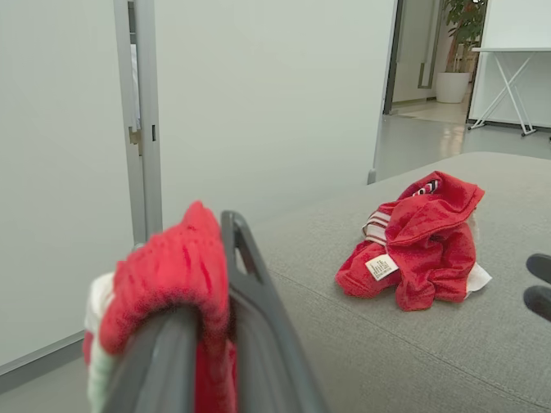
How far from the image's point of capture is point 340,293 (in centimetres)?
55.1

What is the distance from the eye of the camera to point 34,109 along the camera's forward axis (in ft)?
2.058

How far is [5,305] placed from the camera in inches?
26.21

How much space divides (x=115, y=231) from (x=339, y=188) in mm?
829

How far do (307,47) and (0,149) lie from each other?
817mm

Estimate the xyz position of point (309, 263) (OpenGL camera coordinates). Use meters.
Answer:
(0.049, -0.084, -0.604)

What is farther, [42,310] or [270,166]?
[270,166]

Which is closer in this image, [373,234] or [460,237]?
[460,237]

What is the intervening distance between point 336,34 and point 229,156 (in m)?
0.504

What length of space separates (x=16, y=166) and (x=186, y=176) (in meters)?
0.374

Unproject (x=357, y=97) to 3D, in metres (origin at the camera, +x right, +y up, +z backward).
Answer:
(0.260, 0.352, -1.358)

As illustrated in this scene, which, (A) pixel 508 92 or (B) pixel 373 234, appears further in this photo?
(A) pixel 508 92

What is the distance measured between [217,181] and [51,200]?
16.24 inches

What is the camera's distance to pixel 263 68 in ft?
3.303

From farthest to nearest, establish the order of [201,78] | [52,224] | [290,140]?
[290,140] > [201,78] > [52,224]

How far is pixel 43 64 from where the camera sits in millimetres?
621

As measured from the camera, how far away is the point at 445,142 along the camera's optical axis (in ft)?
10.924

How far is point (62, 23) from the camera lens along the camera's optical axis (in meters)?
0.627

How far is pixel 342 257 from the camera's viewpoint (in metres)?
0.608

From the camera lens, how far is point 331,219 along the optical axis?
0.719 m

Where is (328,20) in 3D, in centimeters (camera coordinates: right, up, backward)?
(14.6, 51.6, -114.7)

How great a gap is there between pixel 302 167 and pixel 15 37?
0.835m

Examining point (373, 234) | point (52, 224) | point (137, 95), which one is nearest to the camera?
point (373, 234)
